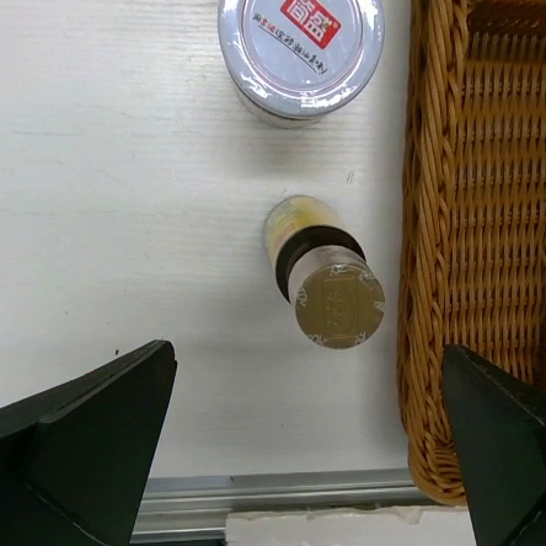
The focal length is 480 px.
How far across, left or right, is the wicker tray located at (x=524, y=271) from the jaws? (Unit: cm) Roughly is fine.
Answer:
right by 13
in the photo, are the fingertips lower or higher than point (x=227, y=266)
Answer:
lower
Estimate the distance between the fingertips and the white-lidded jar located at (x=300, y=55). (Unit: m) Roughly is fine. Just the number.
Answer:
0.11
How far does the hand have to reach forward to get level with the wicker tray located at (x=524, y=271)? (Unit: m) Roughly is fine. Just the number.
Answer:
0.13
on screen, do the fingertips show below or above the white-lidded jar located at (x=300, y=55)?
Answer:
below
